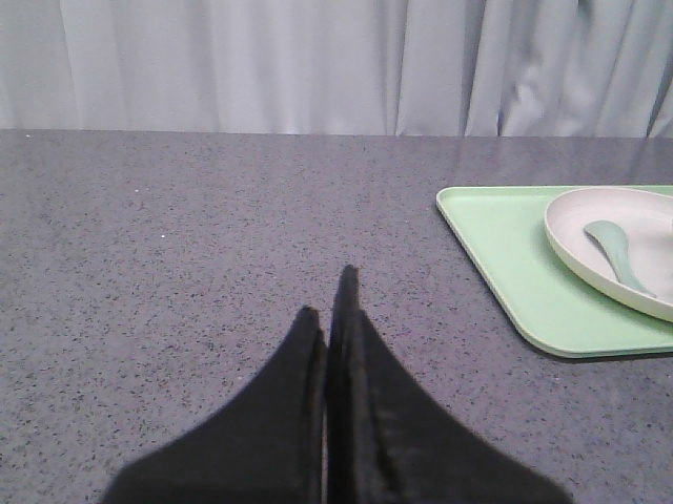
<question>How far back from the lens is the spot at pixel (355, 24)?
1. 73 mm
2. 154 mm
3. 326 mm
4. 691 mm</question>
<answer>4</answer>
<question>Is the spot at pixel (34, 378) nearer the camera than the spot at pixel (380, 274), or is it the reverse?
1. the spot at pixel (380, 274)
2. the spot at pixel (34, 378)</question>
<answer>2</answer>
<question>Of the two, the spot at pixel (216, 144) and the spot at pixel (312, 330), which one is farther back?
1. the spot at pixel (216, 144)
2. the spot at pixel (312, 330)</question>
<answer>1</answer>
